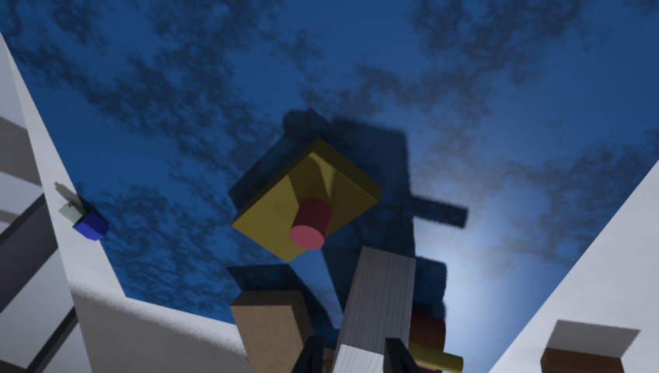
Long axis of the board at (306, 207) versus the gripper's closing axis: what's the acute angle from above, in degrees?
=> 53
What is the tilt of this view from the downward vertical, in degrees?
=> 44
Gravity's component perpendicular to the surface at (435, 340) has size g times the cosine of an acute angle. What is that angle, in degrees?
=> 66
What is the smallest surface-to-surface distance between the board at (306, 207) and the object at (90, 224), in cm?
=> 11.9
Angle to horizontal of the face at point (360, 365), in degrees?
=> 0
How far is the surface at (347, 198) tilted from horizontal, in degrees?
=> 0
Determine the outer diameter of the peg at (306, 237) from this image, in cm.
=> 2.0
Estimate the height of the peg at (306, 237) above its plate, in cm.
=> 2.2
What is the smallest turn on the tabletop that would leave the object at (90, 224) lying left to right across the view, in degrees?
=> 54
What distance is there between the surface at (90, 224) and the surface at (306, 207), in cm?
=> 18.6
